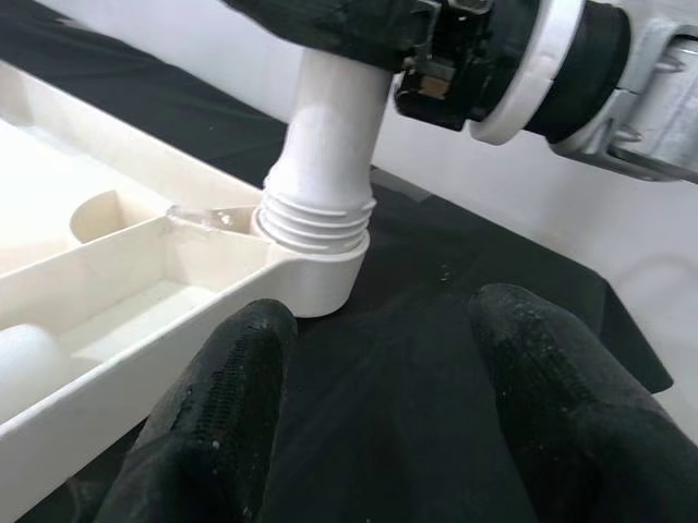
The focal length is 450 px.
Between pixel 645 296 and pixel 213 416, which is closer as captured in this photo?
pixel 213 416

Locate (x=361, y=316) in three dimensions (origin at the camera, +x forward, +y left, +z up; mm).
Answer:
(259, -4, -32)

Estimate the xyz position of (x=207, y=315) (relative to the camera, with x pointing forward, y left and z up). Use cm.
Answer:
(17.2, 5.7, -2.1)

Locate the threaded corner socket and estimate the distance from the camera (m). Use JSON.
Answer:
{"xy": [314, 256], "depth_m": 0.215}

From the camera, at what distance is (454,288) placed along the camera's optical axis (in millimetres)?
309

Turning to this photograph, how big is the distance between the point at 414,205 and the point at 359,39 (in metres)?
0.258

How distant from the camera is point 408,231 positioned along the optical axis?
362mm

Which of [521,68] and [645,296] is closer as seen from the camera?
[521,68]

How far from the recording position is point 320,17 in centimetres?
14.9

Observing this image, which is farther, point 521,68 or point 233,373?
point 521,68

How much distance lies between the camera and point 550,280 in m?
0.356

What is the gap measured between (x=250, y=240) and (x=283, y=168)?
3.8 cm

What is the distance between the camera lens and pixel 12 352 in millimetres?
131

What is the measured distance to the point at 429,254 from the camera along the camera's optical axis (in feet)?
1.114

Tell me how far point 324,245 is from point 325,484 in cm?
10.4

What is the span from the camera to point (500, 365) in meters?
0.082

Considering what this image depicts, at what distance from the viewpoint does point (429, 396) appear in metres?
0.222

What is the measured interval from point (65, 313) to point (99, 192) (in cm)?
8.0
